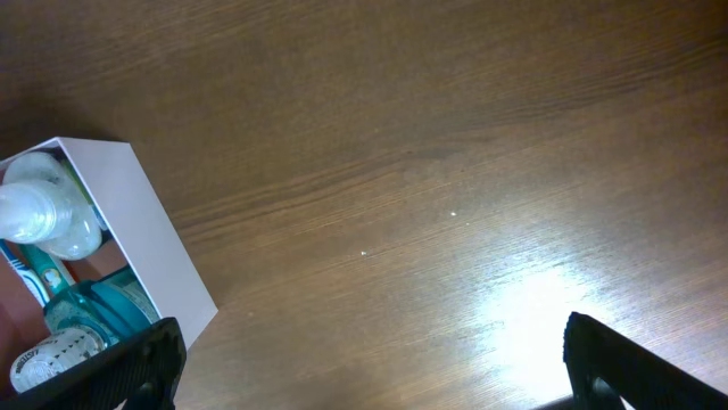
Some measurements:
Q: Project the fingertip-to-toothbrush at (31, 280) vector onto the approach axis: how long is it?
A: 210 millimetres
Q: What lateral offset separates the toothbrush at (31, 280) from the gripper's fingertips?
A: 312 millimetres to the left
